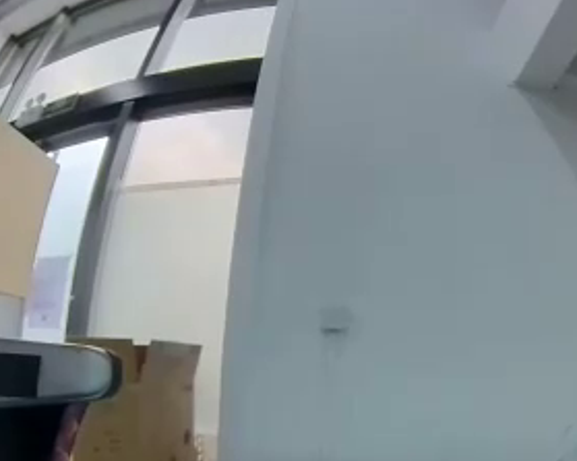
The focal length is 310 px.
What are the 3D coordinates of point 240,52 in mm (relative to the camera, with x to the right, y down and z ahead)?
(-300, -1119, 1952)

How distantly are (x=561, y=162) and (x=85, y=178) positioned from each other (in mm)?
2508

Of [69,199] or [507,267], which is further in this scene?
[69,199]

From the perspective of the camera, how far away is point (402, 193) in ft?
3.70

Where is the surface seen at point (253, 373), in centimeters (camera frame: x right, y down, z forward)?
(-12.3, 46.1, 95.0)

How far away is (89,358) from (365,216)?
1062 mm

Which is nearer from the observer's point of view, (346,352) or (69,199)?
(346,352)

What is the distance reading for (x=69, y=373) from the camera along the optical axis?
11.0 centimetres

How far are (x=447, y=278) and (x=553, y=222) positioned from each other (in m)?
0.53

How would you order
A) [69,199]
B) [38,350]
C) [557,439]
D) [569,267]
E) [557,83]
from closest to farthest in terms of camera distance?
[38,350], [557,439], [569,267], [557,83], [69,199]

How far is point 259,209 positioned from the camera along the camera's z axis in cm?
116.6

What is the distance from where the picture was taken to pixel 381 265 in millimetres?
1032

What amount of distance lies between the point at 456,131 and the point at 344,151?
473mm

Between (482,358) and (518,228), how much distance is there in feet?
1.69

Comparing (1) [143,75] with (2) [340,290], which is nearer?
(2) [340,290]

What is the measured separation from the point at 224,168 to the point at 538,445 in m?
1.85

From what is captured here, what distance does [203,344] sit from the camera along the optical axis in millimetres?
1319

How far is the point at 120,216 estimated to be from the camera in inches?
67.35

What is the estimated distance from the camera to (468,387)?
2.705 ft

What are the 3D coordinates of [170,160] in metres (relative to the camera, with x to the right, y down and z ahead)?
(-0.665, -0.417, 1.804)

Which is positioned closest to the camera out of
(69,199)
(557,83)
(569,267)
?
(569,267)

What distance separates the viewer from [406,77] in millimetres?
1356

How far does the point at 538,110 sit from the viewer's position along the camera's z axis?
1.22 m
